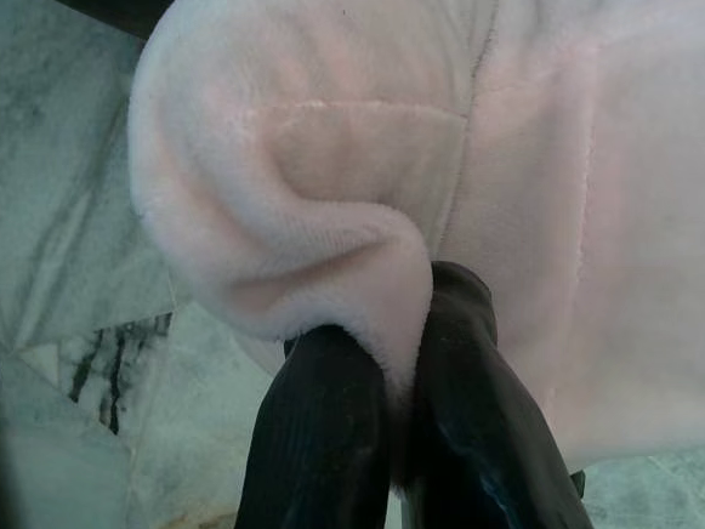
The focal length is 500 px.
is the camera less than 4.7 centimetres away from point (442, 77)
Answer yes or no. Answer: No
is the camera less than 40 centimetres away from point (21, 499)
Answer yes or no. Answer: No
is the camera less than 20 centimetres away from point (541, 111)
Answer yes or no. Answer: Yes
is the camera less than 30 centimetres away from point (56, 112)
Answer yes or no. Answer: No
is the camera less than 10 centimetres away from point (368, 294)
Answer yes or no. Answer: Yes
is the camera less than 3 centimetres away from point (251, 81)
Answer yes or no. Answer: No
